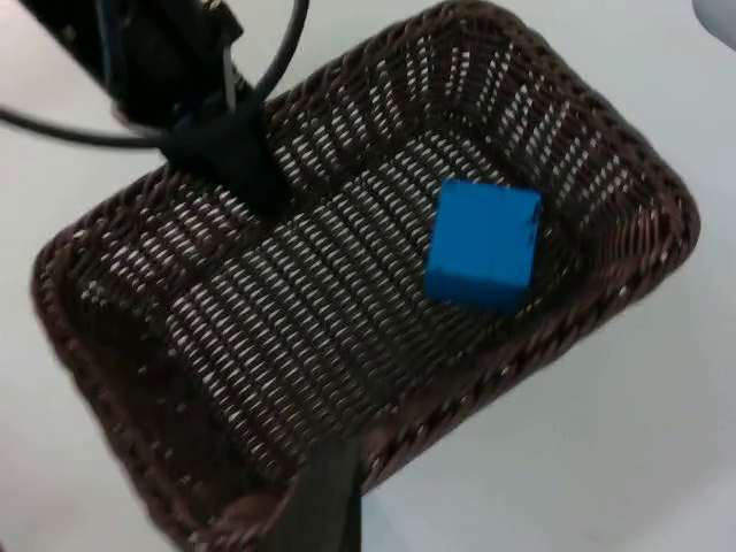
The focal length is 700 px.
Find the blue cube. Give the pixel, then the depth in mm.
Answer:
[483, 244], 360 mm

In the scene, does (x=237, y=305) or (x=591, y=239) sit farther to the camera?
(x=237, y=305)

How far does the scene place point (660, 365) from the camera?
0.483 metres

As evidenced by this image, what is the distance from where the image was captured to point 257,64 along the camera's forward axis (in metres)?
0.603

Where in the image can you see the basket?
(644, 173)

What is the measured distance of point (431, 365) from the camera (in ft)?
1.501

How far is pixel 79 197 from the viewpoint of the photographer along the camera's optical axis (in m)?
0.559

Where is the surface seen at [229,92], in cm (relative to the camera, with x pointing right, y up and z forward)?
(-6.3, 9.4, 32.5)

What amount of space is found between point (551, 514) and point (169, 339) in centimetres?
27.3

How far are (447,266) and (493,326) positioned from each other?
115 millimetres

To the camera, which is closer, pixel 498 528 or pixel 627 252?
pixel 627 252

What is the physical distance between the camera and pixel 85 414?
0.488m

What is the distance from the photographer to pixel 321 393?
456mm

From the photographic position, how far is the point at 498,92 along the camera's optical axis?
43.6 cm

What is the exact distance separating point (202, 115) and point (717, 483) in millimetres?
382

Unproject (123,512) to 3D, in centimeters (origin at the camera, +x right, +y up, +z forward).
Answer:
(-15.8, -14.1, 46.1)

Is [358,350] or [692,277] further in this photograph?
[692,277]

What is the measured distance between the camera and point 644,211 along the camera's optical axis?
0.366 metres

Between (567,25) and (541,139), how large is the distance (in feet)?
0.767
